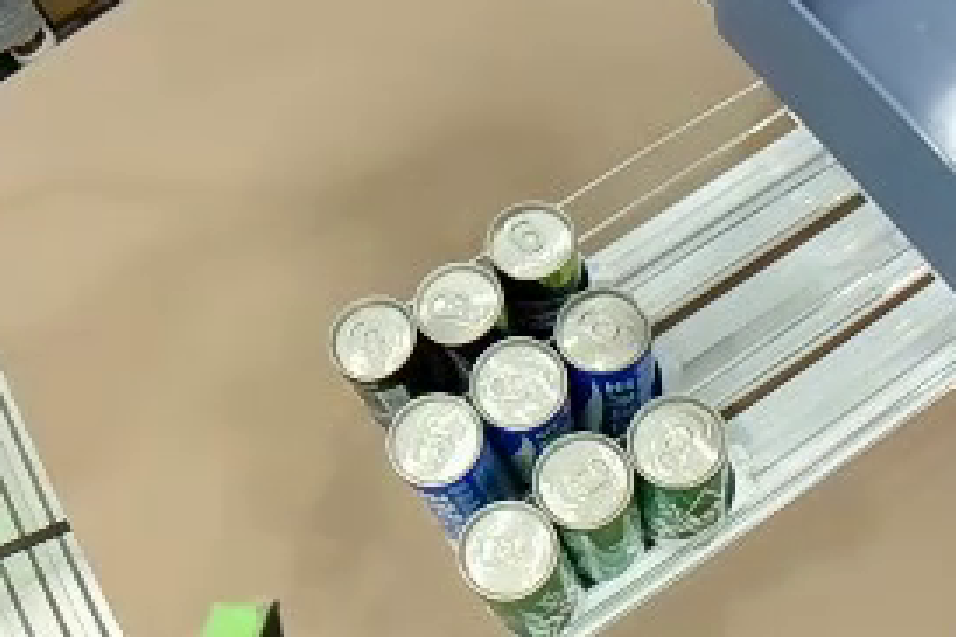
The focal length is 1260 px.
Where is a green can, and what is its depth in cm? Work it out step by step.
Pixel: (586, 484)
Edges: (559, 524), (637, 477)
Apparent size = sqrt((637 - 559)**2 + (524 - 477)**2) = 91 px
True size ~ 4.6 cm
Depth = focal length * true size / apparent size = 1260 * 4.6 / 91 = 63.7 cm
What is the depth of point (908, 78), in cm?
62.5
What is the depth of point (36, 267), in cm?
90.1
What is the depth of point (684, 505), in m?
0.66
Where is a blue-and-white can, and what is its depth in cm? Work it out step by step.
Pixel: (439, 449)
Edges: (411, 486), (485, 432)
Apparent size = sqrt((485 - 411)**2 + (486 - 432)**2) = 92 px
True size ~ 4.8 cm
Depth = focal length * true size / apparent size = 1260 * 4.8 / 92 = 65.7 cm
